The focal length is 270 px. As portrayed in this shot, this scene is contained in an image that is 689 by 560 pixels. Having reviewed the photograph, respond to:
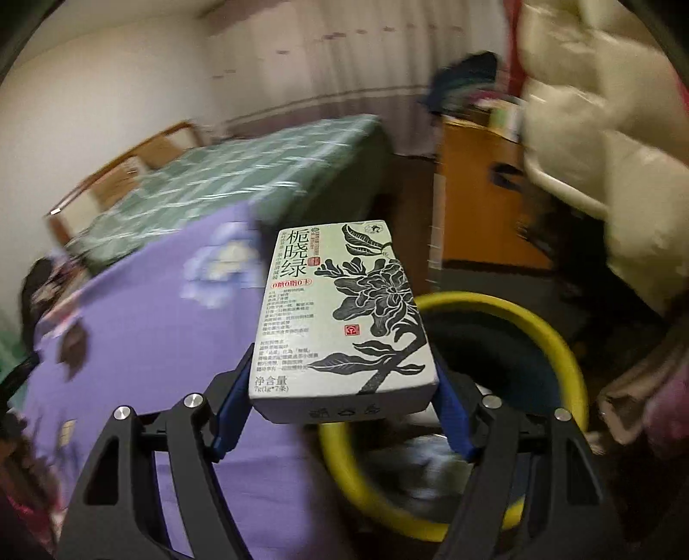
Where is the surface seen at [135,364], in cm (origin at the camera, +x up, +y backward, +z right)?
(-8.7, -20.6, -21.7)

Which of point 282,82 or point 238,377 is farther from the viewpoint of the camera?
point 282,82

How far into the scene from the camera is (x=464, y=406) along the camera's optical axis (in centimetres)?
6.9

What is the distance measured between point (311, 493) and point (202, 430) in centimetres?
9.2

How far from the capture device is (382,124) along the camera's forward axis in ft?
5.71

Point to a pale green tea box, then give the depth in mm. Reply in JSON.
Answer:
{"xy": [345, 310], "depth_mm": 110}

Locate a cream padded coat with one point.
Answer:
(603,129)

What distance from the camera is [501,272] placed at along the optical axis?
453mm

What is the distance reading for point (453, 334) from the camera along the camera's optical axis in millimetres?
272

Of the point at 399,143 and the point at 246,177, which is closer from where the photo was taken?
the point at 246,177

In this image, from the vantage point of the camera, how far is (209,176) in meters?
1.40

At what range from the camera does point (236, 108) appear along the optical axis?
2605 millimetres

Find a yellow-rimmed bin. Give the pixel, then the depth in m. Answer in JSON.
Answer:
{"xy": [556, 340], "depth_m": 0.190}

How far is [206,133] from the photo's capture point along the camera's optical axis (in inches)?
100.75

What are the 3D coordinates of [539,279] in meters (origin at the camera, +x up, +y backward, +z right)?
(0.005, -0.421, 0.396)

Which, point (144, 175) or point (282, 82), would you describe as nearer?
point (144, 175)

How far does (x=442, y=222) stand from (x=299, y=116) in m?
2.70

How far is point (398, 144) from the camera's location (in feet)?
7.97

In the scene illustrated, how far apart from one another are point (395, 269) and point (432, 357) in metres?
0.05

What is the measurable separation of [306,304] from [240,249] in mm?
212
